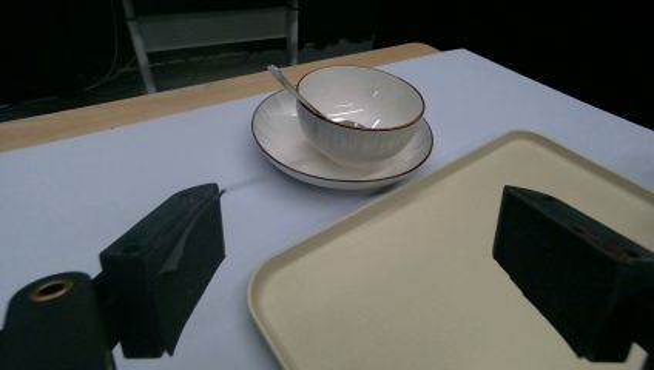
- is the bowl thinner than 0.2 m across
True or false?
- True.
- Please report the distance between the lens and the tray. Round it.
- 0.23 m.
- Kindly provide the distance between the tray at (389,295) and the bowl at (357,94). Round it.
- 0.20 m.
